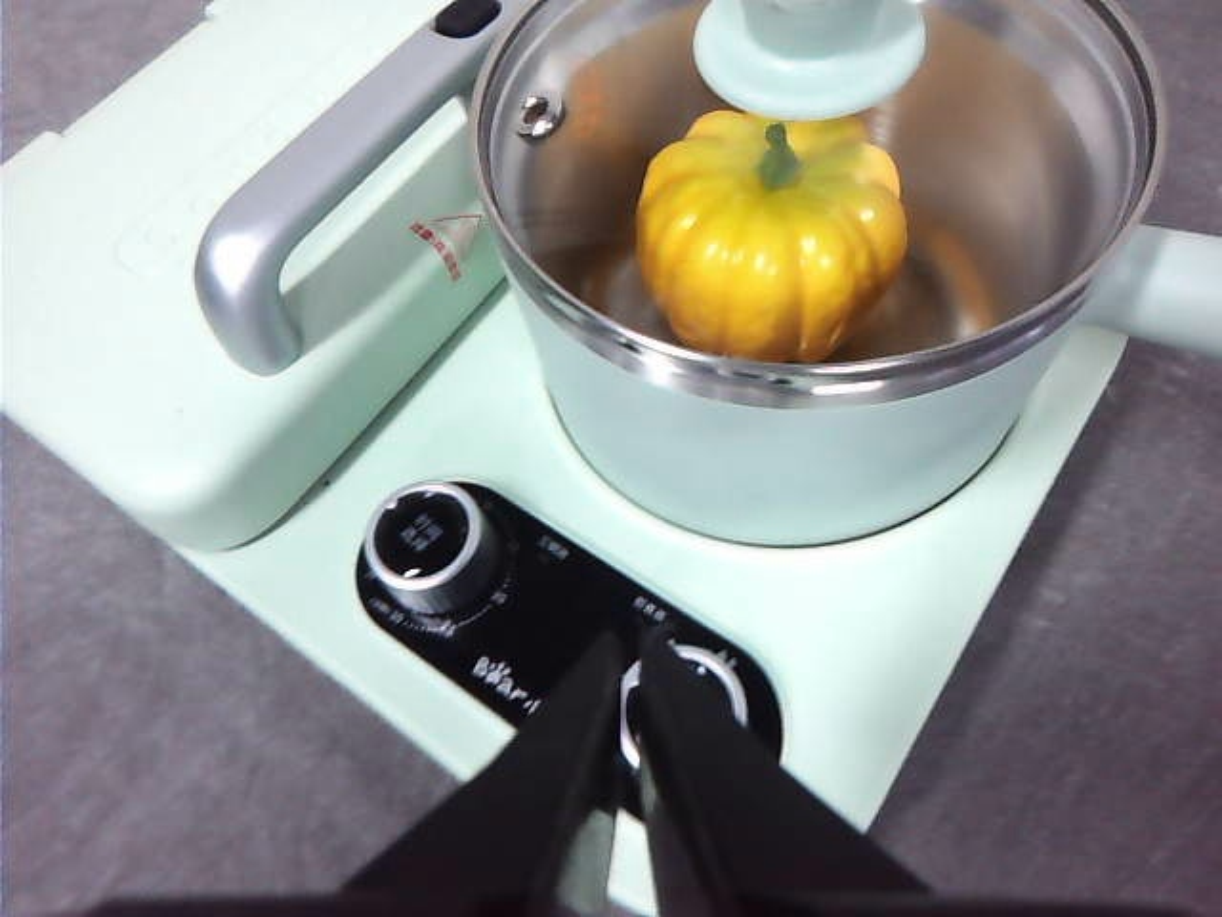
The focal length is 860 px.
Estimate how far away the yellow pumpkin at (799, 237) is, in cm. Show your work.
Real size ~ 7.7 cm
Endpoints: (637, 230), (906, 243)
Size in the image = sqrt((906 - 637)**2 + (243 - 230)**2) = 269 px
Distance = focal length * real size / size in the image = 860 * 7.7 / 269 = 24.6 cm
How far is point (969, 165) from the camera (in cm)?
24.7
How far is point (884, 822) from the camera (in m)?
0.263
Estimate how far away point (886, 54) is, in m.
0.182
